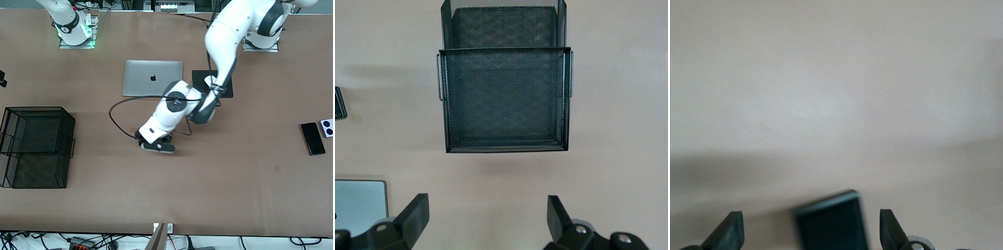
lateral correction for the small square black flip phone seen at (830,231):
right
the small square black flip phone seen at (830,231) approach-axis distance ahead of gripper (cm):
7.3
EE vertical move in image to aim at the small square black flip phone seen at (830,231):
down
